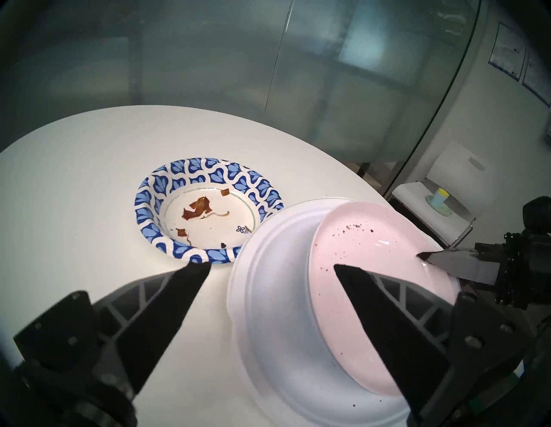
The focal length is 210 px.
(1) Estimate depth: the point at (442,173). Measure in centimeters.
Solution: 124
(2) So how far away from us is the point at (114,273) in this picture? Measure in centimeters.
Solution: 20
(3) For this image, determine the depth of the point at (189,331). Measure in centimeters.
Solution: 18
(4) hey which is further back, the point at (93,300) or the point at (457,90)
Solution: point at (457,90)
